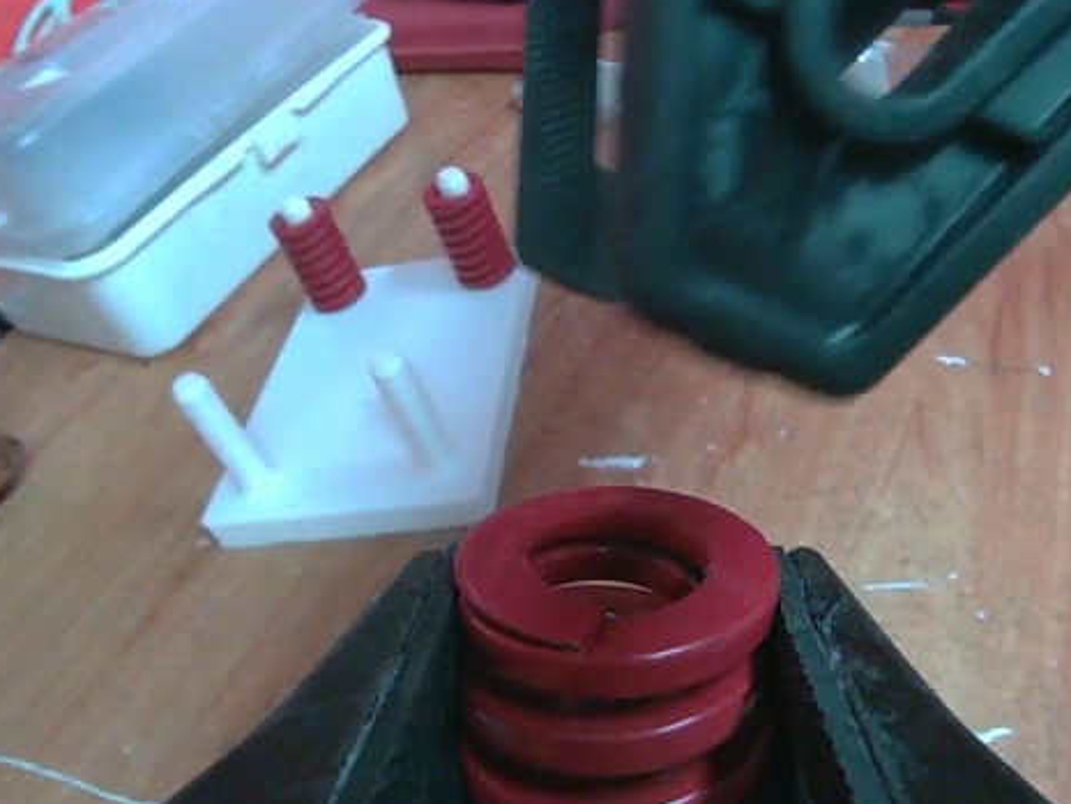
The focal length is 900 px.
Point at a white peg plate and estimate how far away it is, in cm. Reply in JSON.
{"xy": [378, 438], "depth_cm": 37.5}
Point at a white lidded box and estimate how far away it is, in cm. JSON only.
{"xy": [137, 127], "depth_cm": 44.9}
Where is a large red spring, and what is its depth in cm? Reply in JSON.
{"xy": [616, 623], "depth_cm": 7.1}
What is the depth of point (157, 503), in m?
0.395
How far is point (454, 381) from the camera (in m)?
0.392
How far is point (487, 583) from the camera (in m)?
0.077
